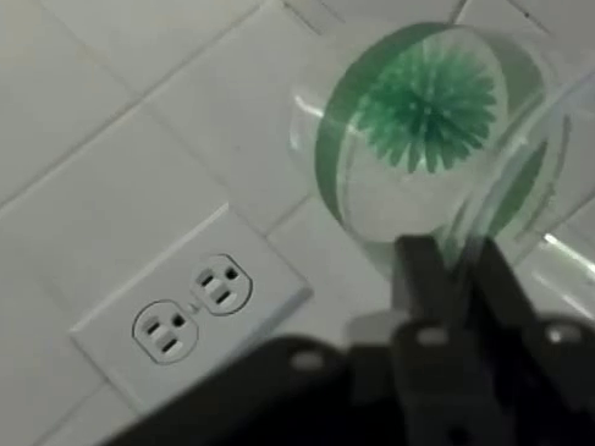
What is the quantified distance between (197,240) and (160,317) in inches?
1.93

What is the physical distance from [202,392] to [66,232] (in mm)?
403

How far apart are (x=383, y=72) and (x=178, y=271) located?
319 mm

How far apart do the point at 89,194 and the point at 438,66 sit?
349mm

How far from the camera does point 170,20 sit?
1.839 feet

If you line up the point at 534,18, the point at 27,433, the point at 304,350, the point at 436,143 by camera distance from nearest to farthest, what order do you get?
the point at 304,350 < the point at 436,143 < the point at 534,18 < the point at 27,433

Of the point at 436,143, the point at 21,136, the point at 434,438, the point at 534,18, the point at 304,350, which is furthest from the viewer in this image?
the point at 21,136

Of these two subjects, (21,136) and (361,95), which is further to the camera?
(21,136)

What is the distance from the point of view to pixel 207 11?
0.566 metres

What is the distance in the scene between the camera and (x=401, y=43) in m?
0.200

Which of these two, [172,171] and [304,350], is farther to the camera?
[172,171]

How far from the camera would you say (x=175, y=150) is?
0.526 metres

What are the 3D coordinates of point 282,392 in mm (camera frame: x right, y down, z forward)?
(-2, 21, 113)

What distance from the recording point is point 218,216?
0.514m

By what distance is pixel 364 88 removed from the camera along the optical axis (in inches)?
7.79

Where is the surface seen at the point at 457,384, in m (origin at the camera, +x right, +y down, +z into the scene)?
(0.020, 0.020, 0.115)

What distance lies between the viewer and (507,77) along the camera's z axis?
0.628 ft

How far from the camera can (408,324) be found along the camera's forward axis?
13.2 centimetres

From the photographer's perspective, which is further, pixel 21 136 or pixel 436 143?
pixel 21 136

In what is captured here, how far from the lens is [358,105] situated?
0.648 feet

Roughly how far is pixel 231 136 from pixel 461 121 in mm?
353

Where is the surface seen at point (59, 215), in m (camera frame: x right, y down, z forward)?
(-0.134, -0.004, 0.502)

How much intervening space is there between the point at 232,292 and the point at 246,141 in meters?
0.096
